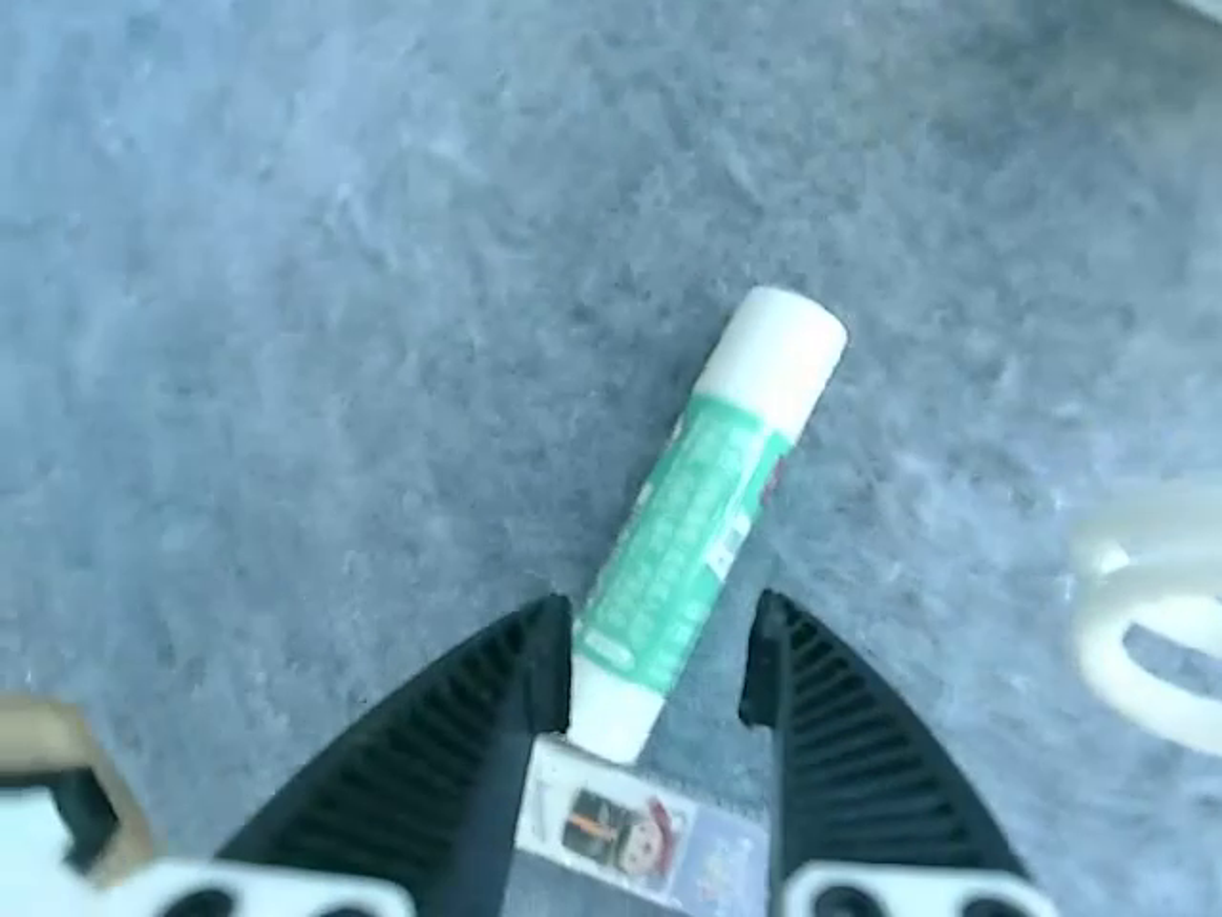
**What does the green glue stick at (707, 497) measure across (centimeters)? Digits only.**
1.9

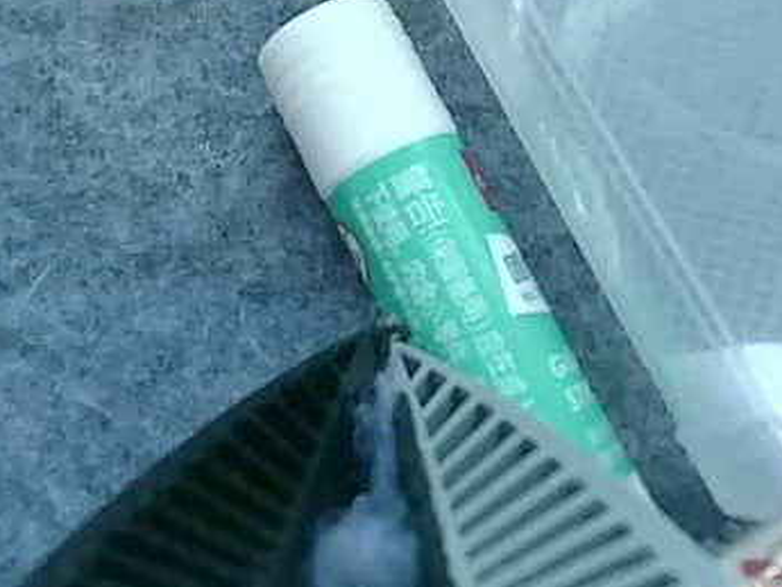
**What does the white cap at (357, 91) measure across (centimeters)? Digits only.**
2.0

